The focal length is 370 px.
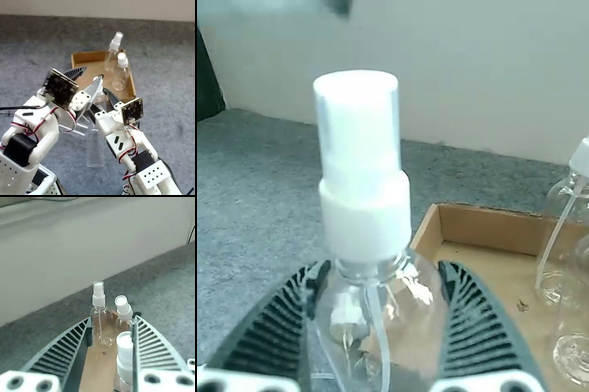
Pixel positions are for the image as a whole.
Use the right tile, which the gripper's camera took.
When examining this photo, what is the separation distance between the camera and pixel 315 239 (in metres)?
0.355

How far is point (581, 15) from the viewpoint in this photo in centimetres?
35.2

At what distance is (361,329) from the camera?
0.348 ft

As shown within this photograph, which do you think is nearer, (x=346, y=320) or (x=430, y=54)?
(x=346, y=320)

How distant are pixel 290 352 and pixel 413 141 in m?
0.448

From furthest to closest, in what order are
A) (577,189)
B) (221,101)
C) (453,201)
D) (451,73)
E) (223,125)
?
(221,101) → (223,125) → (451,73) → (453,201) → (577,189)

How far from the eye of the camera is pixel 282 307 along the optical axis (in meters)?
0.096

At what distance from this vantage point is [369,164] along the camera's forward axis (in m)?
0.085

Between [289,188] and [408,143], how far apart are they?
0.174 meters

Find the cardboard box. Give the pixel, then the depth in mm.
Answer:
(493,229), 308 mm

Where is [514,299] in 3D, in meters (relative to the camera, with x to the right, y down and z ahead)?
(0.089, 0.076, 0.272)

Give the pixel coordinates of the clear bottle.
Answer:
[369,327]

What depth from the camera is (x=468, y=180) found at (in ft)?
1.374

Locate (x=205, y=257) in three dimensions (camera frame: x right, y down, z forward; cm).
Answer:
(-17.6, 5.8, 34.9)

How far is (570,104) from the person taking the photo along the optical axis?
0.397m

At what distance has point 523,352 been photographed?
0.083 m

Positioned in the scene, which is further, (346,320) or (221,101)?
(221,101)

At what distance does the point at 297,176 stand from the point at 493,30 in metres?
0.284
